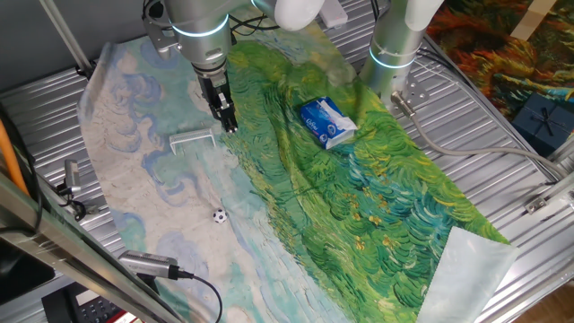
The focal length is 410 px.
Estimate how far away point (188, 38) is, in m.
0.706
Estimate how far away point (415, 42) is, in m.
1.018
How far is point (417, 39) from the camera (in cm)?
101.3
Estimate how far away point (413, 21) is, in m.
0.940
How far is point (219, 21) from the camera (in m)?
0.684
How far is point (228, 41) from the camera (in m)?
0.745
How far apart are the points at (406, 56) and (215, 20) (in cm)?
56.6
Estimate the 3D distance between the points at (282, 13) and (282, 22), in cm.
1.9
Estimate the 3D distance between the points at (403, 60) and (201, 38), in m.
0.580
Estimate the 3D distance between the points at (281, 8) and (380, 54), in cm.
51.5
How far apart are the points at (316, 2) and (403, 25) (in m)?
0.398
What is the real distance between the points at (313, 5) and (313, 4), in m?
0.004
